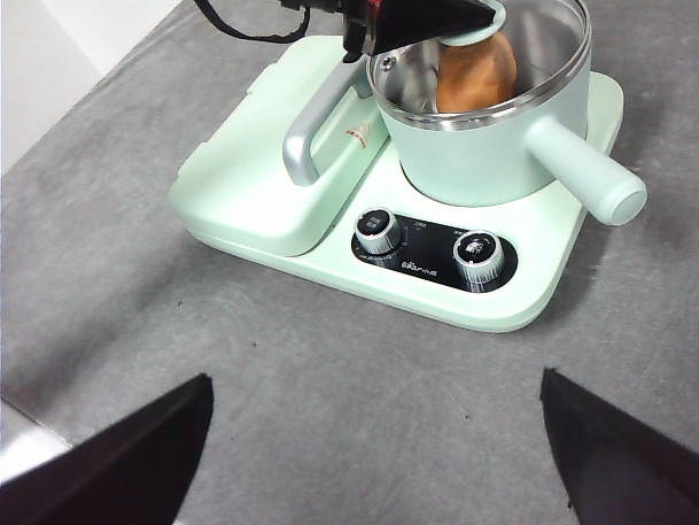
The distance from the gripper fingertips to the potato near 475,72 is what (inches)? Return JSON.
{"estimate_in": 11.8}
